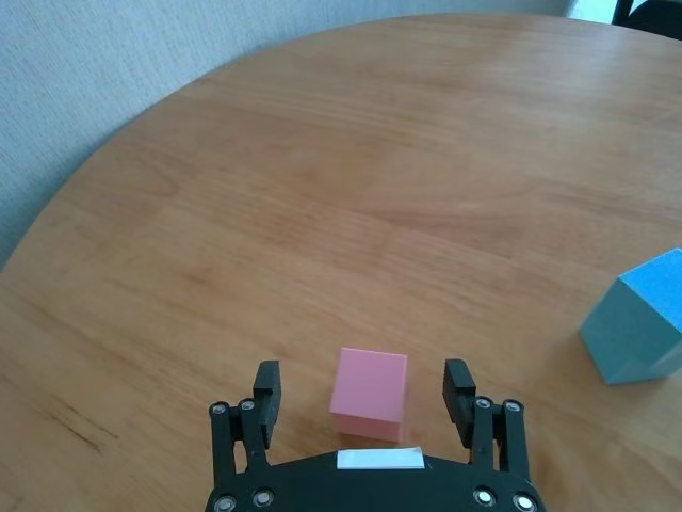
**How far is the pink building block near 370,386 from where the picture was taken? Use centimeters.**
17.9 centimeters

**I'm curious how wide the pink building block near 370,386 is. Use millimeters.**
30 millimeters

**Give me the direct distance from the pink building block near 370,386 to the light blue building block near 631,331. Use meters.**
0.109 meters

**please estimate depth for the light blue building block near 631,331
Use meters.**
0.169 meters

